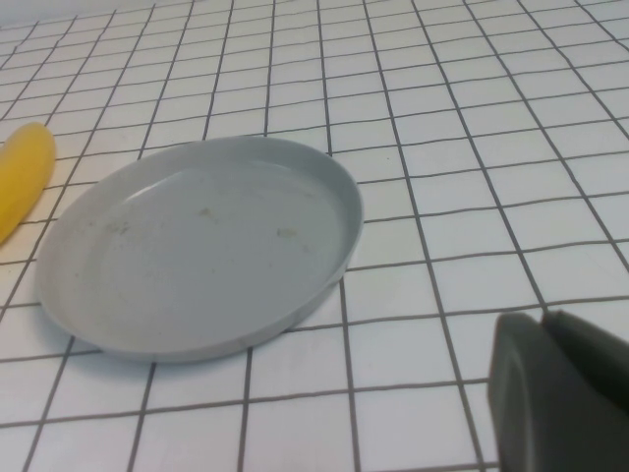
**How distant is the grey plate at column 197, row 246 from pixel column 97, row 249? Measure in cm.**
The distance is about 6.5 centimetres.

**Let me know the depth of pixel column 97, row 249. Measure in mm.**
I'd estimate 374 millimetres.

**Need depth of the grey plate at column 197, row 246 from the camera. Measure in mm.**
Somewhere near 363 millimetres.

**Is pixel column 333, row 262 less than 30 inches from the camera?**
Yes

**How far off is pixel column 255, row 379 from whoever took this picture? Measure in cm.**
About 28.5 centimetres from the camera.

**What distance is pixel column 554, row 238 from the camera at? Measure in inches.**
Depth: 13.0 inches.

